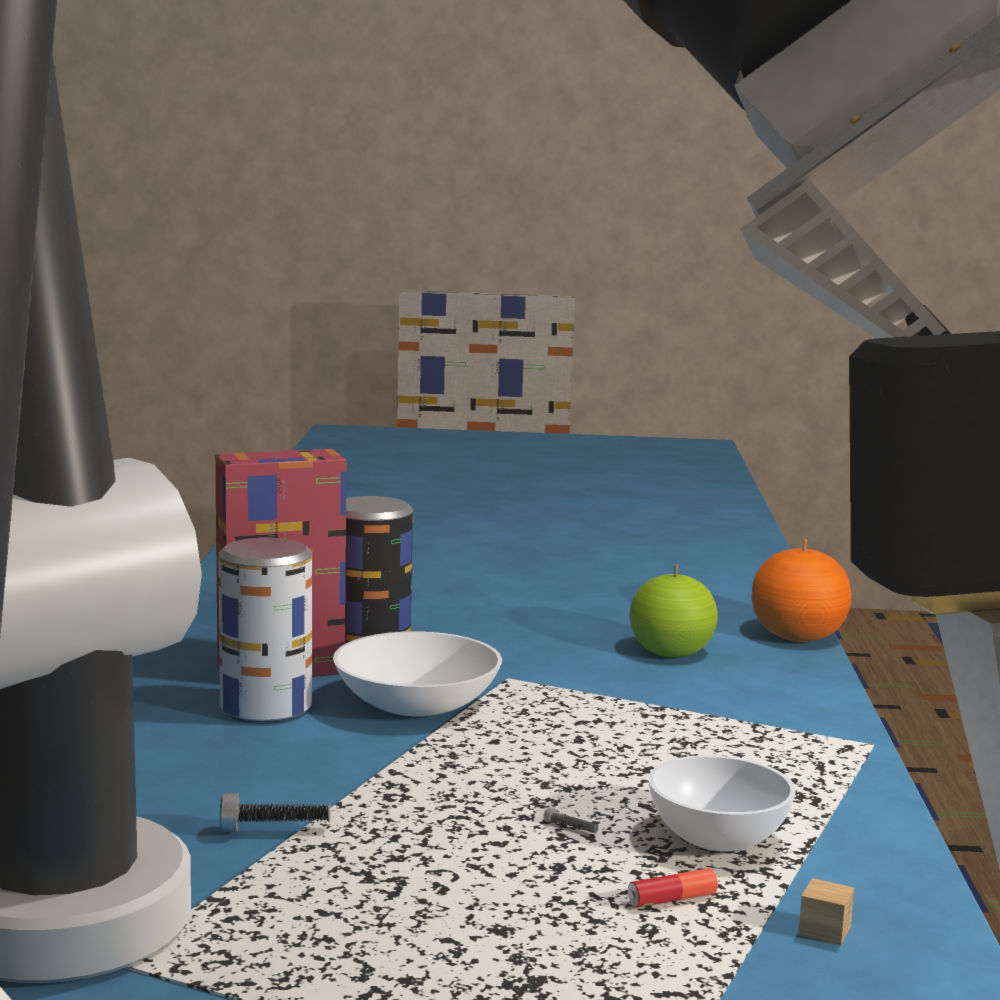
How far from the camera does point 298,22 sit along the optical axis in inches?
155.73

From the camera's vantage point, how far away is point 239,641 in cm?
112.7

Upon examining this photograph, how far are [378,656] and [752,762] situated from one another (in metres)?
0.335

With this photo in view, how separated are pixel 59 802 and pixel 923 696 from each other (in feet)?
9.892

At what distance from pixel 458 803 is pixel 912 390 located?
2.453 feet

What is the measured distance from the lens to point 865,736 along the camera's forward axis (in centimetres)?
115.5

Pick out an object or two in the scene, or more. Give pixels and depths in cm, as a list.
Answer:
- bowl (417,668): 122.7 cm

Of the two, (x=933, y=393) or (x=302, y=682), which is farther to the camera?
(x=302, y=682)

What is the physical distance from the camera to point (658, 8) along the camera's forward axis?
0.517m

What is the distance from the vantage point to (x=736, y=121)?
3946 millimetres

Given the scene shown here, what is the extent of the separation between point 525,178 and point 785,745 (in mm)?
3044

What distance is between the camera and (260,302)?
412.1 cm

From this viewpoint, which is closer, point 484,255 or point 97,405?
point 97,405

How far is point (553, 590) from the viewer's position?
1489 mm

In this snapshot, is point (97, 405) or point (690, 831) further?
point (690, 831)

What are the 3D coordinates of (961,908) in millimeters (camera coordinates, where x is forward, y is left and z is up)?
(903, -260, -230)

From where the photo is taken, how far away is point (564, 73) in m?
3.945

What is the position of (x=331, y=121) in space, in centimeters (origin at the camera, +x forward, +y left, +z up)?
(400.6, 42.1, 94.5)
